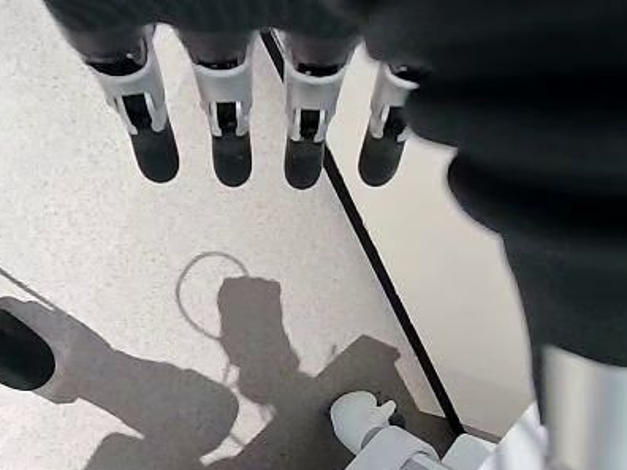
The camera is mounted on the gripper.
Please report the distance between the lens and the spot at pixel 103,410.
Its depth is about 62.4 cm.
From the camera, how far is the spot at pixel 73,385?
Close to 60.8 cm.
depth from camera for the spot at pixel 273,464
Approximately 74.8 cm.
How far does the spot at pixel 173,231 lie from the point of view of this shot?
Roughly 68.9 cm.
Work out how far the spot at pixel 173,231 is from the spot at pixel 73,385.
About 25.4 cm apart.
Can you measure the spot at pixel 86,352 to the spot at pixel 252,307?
25.3 cm or so.
